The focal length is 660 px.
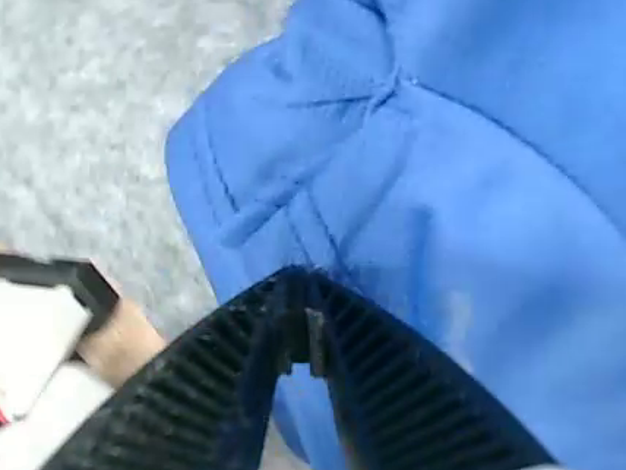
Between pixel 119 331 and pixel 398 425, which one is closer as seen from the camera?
pixel 398 425

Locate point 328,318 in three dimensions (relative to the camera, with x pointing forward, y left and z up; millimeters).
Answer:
(118, -3, -15)

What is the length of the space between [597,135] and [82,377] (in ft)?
0.413

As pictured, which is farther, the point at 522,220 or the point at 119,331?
the point at 119,331

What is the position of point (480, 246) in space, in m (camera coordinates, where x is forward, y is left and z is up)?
(0.133, -0.034, -0.002)

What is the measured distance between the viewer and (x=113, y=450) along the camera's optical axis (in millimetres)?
90

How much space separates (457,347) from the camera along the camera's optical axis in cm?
14.8

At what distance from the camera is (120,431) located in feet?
0.305

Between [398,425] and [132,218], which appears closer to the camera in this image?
[398,425]

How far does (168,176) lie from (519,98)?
0.240 ft

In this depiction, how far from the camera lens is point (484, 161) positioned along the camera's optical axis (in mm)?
125

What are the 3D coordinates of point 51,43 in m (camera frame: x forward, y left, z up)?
(0.133, 0.051, 0.038)

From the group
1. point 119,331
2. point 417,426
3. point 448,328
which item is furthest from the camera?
point 119,331

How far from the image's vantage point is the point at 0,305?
0.164 metres

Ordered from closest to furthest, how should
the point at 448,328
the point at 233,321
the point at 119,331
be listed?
the point at 233,321 < the point at 448,328 < the point at 119,331

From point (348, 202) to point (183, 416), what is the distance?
0.180ft

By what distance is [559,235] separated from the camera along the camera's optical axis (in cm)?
12.9

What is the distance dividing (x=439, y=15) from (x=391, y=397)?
0.208ft

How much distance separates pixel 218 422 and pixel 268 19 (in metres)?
0.071

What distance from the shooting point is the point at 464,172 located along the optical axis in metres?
0.126

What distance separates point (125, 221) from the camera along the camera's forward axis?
6.10 inches

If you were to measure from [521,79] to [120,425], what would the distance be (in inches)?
3.39

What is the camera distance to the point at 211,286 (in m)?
0.153
